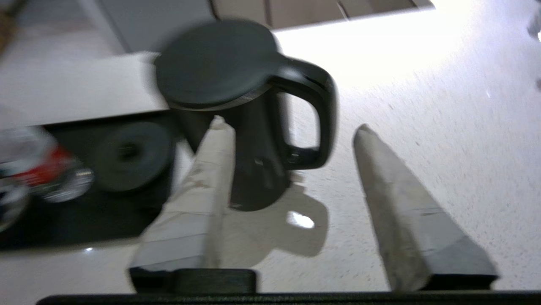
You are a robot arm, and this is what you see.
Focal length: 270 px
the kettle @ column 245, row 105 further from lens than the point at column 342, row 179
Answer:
No
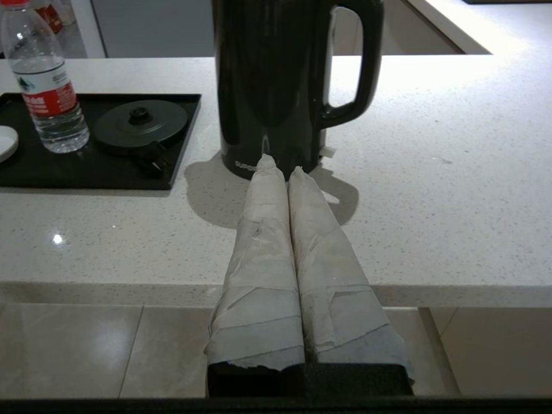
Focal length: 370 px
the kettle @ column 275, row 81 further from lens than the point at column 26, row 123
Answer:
No
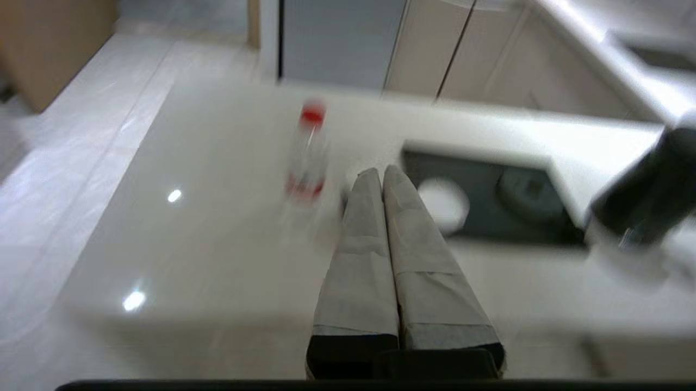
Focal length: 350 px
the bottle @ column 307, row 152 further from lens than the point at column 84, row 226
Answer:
No
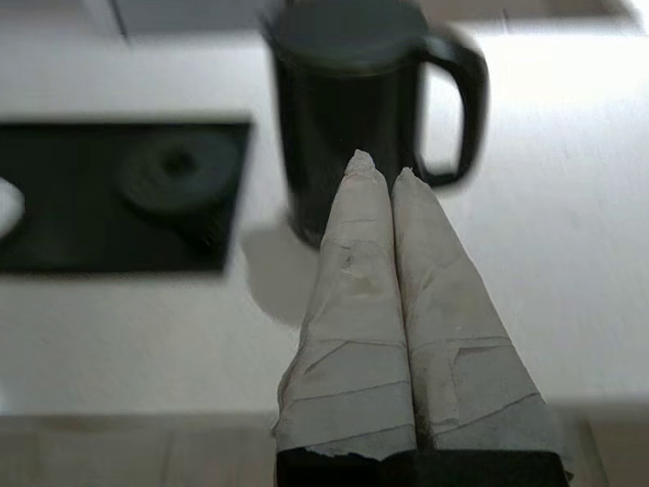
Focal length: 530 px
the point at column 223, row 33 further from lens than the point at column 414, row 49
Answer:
Yes
